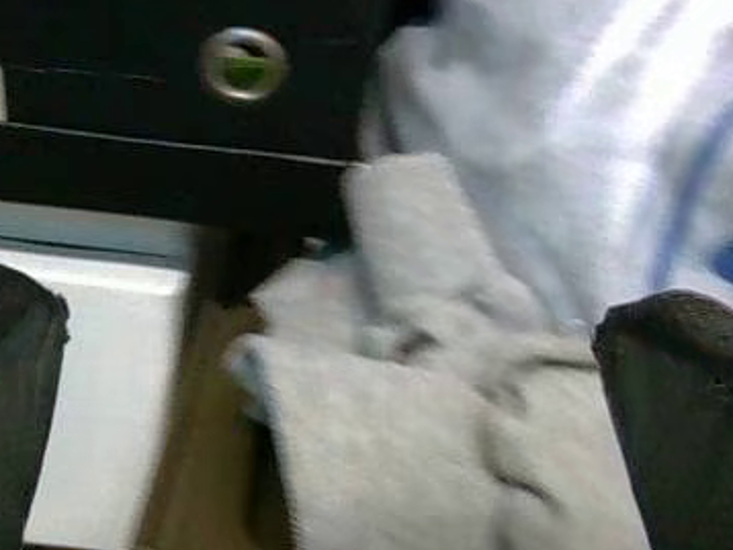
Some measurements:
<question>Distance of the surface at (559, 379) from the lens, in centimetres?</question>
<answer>20.3 centimetres</answer>
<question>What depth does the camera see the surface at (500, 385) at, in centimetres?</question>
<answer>20.7 centimetres</answer>
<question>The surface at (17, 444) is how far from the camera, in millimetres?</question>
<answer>80 millimetres</answer>
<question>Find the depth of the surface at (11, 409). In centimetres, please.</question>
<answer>7.7 centimetres</answer>
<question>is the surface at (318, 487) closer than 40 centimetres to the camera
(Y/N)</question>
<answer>Y</answer>
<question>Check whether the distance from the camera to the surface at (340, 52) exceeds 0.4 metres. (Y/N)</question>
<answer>N</answer>
